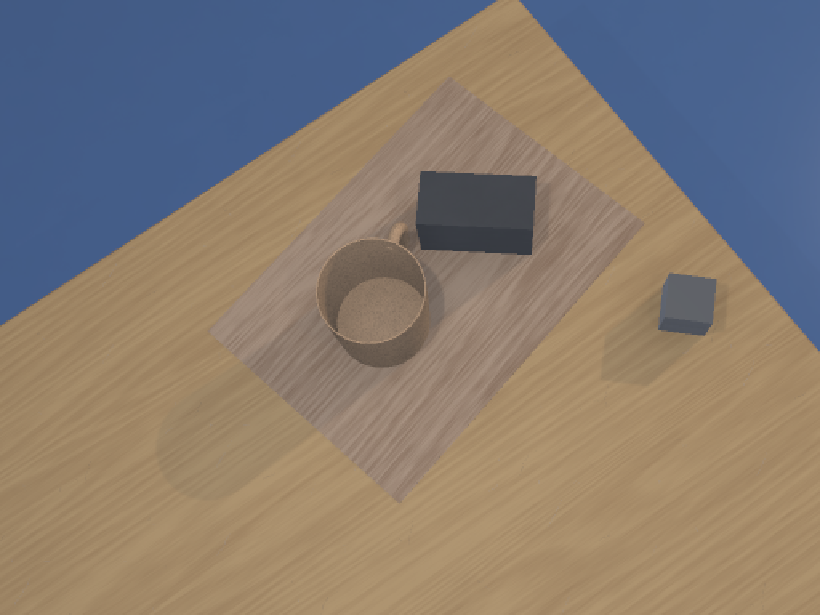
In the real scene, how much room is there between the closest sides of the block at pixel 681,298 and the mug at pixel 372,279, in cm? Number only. 18.5
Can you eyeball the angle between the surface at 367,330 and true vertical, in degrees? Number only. 90
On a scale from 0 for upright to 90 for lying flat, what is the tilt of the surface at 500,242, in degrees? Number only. 0
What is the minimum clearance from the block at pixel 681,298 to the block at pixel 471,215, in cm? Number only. 11.1
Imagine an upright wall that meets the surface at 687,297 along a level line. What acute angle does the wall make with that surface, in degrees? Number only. 90
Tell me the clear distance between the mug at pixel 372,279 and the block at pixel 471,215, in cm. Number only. 0.6
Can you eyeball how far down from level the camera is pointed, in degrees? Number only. 72
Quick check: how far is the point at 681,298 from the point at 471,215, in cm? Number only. 17.7
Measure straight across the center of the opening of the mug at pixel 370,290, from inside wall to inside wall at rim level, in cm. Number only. 8.2
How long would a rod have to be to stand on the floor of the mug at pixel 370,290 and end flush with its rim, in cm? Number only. 8.5
